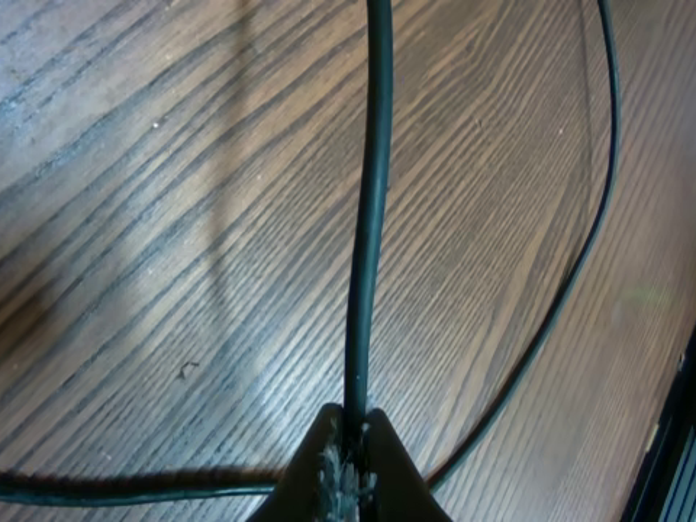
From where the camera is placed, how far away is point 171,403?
0.429 feet

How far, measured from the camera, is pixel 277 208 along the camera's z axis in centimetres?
14.5

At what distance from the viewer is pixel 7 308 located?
0.355 feet

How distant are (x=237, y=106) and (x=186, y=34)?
0.073 ft

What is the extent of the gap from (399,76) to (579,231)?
13.9cm

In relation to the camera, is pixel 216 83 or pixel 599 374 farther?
pixel 599 374

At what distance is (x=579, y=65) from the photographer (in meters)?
0.235

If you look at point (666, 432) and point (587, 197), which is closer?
point (587, 197)

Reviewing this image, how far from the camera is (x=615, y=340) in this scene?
0.905ft

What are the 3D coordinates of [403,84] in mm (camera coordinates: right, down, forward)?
(20, -64, 170)

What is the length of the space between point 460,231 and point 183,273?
0.111 m

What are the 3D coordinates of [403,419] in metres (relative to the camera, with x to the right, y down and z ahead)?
(0.022, 0.061, 0.181)

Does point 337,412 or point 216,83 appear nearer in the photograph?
point 337,412

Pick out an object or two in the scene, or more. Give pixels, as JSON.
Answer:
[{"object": "black cable", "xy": [370, 218]}]

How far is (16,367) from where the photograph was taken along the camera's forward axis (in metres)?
0.110

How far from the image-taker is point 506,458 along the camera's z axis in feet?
0.723

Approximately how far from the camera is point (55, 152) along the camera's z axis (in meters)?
0.112

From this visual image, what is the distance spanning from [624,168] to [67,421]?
29.1 cm
